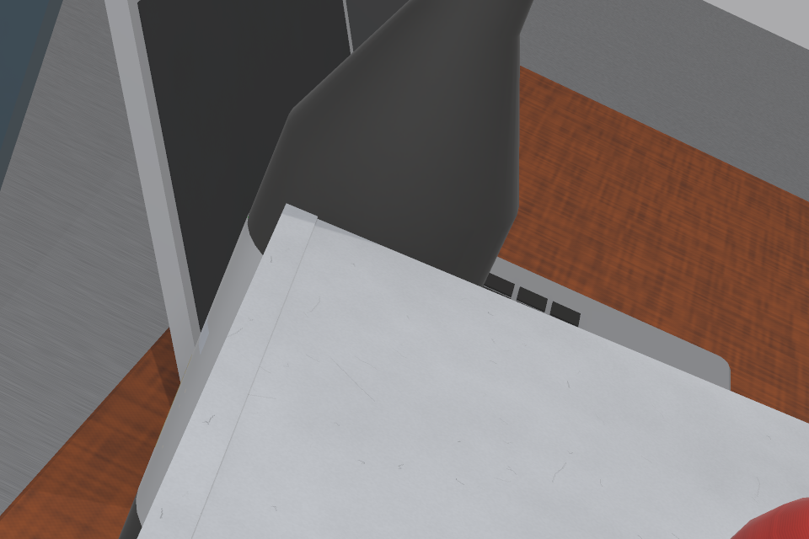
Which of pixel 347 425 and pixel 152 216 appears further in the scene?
pixel 152 216

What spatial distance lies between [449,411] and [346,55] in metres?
0.491

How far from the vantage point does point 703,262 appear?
1.092 metres

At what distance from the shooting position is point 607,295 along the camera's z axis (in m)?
0.990

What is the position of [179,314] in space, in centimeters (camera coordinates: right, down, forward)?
(-8.1, 1.6, 62.9)

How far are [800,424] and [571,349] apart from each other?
0.073m

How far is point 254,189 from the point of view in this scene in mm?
718

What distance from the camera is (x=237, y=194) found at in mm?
695

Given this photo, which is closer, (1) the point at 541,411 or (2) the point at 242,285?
(1) the point at 541,411

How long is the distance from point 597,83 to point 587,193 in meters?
2.806

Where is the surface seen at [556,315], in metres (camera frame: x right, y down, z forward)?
(0.079, 0.024, 0.907)

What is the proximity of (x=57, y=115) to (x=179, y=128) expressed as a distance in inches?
82.27

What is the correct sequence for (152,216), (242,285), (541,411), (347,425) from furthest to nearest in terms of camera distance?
(152,216) > (242,285) > (541,411) > (347,425)

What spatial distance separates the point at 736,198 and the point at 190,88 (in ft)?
2.157

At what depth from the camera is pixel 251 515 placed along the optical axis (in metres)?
0.361

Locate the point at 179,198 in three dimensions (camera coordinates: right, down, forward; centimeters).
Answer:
(-8.1, -2.5, 62.5)

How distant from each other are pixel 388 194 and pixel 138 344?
5.645 ft

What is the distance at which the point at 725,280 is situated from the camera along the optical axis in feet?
3.547

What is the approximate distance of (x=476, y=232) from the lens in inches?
20.12

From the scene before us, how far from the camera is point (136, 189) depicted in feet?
8.370

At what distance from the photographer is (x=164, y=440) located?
0.567m

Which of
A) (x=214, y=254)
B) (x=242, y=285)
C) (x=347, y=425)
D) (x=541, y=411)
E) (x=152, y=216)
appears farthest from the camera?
(x=214, y=254)
